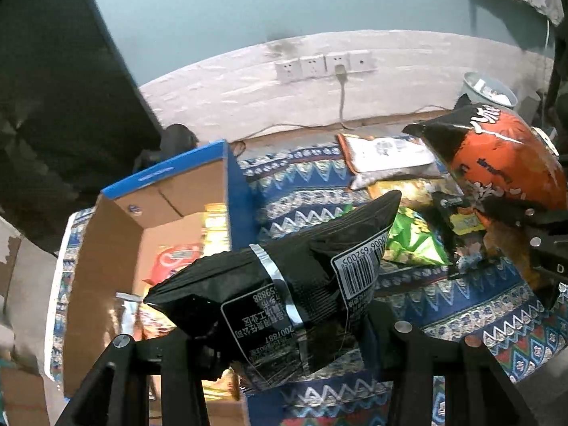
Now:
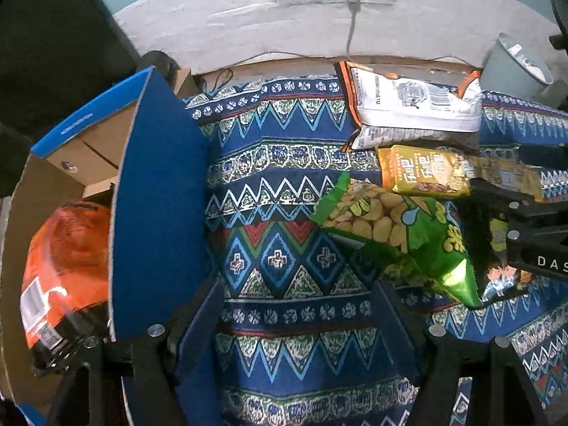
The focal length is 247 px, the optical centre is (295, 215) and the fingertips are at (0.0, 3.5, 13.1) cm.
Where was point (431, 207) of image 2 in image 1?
[402, 210]
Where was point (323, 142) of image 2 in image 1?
[333, 188]
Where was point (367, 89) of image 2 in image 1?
[356, 149]
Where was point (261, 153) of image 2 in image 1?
[295, 197]
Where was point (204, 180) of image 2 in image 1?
[254, 220]
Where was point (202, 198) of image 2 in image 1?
[254, 231]
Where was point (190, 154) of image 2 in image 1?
[246, 202]
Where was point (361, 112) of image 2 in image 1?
[354, 165]
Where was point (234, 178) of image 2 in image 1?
[278, 215]
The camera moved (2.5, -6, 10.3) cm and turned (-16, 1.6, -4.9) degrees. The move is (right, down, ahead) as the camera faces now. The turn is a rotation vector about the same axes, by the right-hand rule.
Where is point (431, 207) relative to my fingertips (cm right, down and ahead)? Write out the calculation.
Match in image 1: (402, 210)
Lens distortion: large, but it mostly cancels out here
Corrected for the turn = (402, 210) rotated by (16, -1.6, 4.9) degrees = (401, 149)
Shift in y = 149 - 207 = -58 px
Pixels from centre = 149 - 215 = -66 px
Depth = (focal length * move down - pixels from centre * move ahead) / shift = (247 * (-6) - (-66) * 10.3) / (-58) = (-1482 - (-679.8)) / (-58) = -802.2 / (-58) = 13.8 cm
Right of the camera ~ 8.5 cm
Down from the camera ~ -0.5 cm
From the fingertips = (right, down, depth) - fingertips = (8.5, -0.5, 13.8) - (0.0, 3.5, 13.1) = (8.5, -4.0, 0.7) cm
Between the fingers? no
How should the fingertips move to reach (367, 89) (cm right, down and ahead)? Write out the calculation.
Match in image 1: (356, 149)
Lens distortion: too large to triangulate
Estimated depth ~ 16.8 cm
Right of the camera ~ 5.6 cm
Down from the camera ~ -9.8 cm
From the fingertips = (right, down, depth) - fingertips = (5.6, -9.8, 16.8) - (0.0, 3.5, 13.1) = (5.6, -13.3, 3.7) cm
Between the fingers? no
